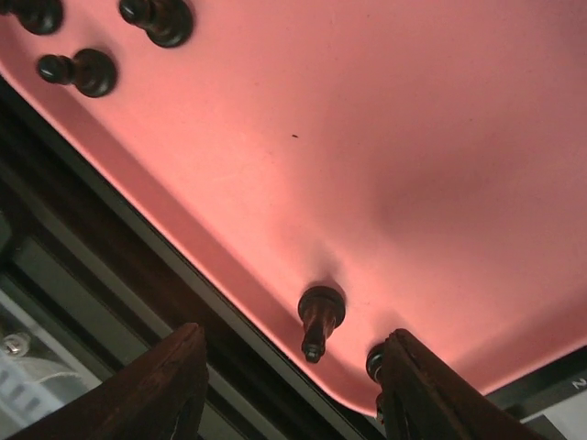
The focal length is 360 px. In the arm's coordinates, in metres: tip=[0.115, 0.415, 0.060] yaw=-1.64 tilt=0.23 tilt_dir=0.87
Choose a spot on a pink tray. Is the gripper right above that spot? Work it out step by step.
Pink tray: at (388, 150)
Spot straight below the gripper: (319, 277)
Offset right in the image ≈ 0.021 m
Offset up in the image ≈ 0.047 m
Image right, in the arm's axes = (cos(yaw), sin(yaw)) = (cos(-1.64), sin(-1.64)) = (-0.069, -0.998)
Image up, in the arm's axes = (-sin(yaw), cos(yaw)) = (0.998, -0.069)
Move = offset right * image right + offset up * image up = 0.021 * (-0.069, -0.998) + 0.047 * (0.998, -0.069) = (0.045, -0.024) m
Goal = tip + move = (0.115, 0.415) + (0.045, -0.024) = (0.160, 0.391) m
Length of the move = sqrt(0.045^2 + (-0.024)^2) = 0.051 m
Lined up (within 0.02 m)? 0.051 >= 0.02, so no
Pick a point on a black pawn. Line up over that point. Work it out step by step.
Black pawn: at (90, 71)
Spot straight below the gripper: (319, 277)
Offset right in the image ≈ -0.076 m
Offset up in the image ≈ 0.072 m
Image right, in the arm's axes = (cos(yaw), sin(yaw)) = (cos(-1.64), sin(-1.64)) = (-0.069, -0.998)
Image up, in the arm's axes = (-sin(yaw), cos(yaw)) = (0.998, -0.069)
Move = offset right * image right + offset up * image up = -0.076 * (-0.069, -0.998) + 0.072 * (0.998, -0.069) = (0.077, 0.071) m
Goal = tip + move = (0.115, 0.415) + (0.077, 0.071) = (0.192, 0.486) m
Length of the move = sqrt(0.077^2 + 0.071^2) = 0.105 m
Lined up to begin with (within 0.02 m)? 0.105 >= 0.02, so no
